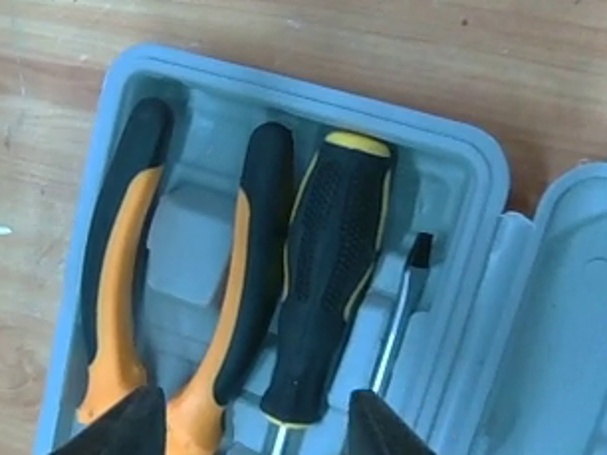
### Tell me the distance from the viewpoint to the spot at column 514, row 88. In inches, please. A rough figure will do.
8 in.

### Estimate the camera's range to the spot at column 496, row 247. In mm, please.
197 mm.

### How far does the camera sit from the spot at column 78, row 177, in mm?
264 mm.

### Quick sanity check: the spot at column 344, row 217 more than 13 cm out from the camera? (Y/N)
Y.

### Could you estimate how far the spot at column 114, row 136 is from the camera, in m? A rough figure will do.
0.23 m.

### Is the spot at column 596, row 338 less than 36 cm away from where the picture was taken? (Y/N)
Y.

